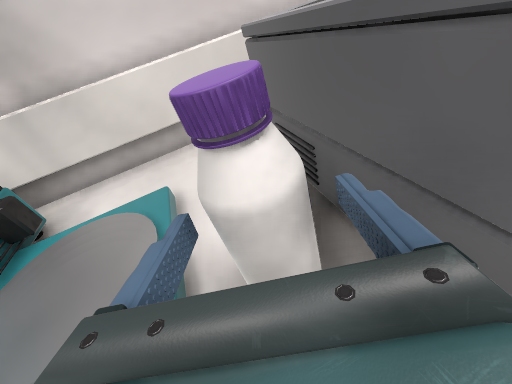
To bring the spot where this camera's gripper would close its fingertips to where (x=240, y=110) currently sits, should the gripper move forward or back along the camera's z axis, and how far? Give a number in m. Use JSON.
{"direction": "back", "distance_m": 0.059}

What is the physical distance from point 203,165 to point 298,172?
0.049 meters

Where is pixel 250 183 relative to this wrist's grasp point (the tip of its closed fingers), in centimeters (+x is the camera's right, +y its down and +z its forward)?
(-0.7, -1.5, -4.6)

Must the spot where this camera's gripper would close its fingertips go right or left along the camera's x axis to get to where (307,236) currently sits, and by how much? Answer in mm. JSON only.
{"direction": "right", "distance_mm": 28}

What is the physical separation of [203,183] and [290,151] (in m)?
0.049

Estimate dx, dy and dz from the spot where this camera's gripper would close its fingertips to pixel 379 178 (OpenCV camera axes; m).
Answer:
(0.088, -0.021, 0.014)

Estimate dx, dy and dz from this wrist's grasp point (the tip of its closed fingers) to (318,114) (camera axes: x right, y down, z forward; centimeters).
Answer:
(5.4, -8.2, 5.5)

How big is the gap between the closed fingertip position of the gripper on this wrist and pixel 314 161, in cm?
13.0

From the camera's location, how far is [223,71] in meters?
0.104

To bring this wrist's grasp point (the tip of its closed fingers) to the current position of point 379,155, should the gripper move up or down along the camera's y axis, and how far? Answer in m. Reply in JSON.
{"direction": "up", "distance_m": 0.036}

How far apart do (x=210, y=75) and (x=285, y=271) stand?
4.72 inches

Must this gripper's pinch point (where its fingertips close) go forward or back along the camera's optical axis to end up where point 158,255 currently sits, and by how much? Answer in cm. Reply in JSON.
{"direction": "back", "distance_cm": 3.7}

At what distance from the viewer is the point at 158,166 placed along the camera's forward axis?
1.708 ft

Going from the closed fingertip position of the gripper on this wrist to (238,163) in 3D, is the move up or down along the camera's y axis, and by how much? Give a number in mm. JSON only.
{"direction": "up", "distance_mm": 24}

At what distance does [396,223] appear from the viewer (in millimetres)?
88

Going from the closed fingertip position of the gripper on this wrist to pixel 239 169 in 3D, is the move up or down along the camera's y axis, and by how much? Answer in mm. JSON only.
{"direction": "up", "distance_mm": 21}

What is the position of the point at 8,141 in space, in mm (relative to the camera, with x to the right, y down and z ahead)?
(-458, -93, 414)

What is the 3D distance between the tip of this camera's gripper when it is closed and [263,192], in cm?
4.6

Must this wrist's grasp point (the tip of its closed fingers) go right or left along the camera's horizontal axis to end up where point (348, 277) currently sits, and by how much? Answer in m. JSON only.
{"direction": "right", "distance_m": 0.020}

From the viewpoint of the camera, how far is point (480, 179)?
10.2 cm
